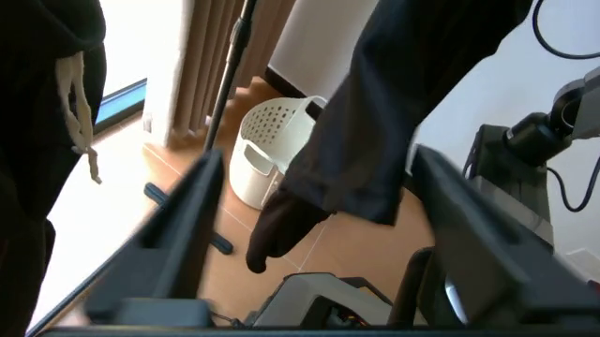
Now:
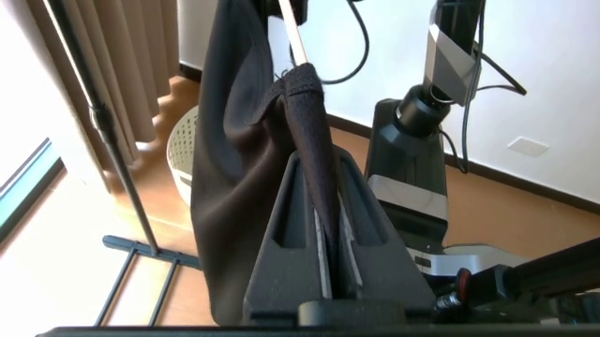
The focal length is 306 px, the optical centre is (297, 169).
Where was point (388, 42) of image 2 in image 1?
[471, 106]
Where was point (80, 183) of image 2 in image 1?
[143, 131]
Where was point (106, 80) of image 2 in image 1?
[218, 40]
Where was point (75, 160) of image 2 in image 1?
[155, 103]
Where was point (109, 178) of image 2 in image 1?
[171, 134]
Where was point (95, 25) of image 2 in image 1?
out of view
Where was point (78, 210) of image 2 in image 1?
[132, 151]
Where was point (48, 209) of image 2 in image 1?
[108, 140]
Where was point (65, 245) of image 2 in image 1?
[108, 177]
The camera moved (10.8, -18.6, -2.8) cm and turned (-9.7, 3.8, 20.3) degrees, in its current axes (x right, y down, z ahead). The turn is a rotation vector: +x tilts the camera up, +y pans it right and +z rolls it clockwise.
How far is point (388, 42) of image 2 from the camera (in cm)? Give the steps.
Match in image 1: (471, 106)
Lens distortion: small
Corrected for the turn = (471, 106) rotated by (9.7, -3.8, -20.3) degrees = (413, -3)
Parallax in y = -3 - 42 = -45 px
Pixels from centre = -3 - 169 = -172 px
Depth = (focal length × move down - pixels from centre × move ahead) / parallax = (306 × (-18.6) - (-172) × (-2.8)) / (-45) = (-5691.6 - 481.6) / (-45) = -6173.2 / (-45) = 137.2 cm
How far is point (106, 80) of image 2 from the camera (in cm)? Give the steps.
Match in image 1: (218, 40)
Lens distortion: small
Corrected for the turn = (218, 40) rotated by (9.7, -3.8, -20.3) degrees = (134, 15)
Parallax in y = 15 - 80 = -65 px
Pixels from centre = 15 - 169 = -154 px
Depth = (focal length × move down - pixels from centre × move ahead) / parallax = (306 × (-18.6) - (-154) × (-2.8)) / (-65) = (-5691.6 - 431.2) / (-65) = -6122.8 / (-65) = 94.2 cm
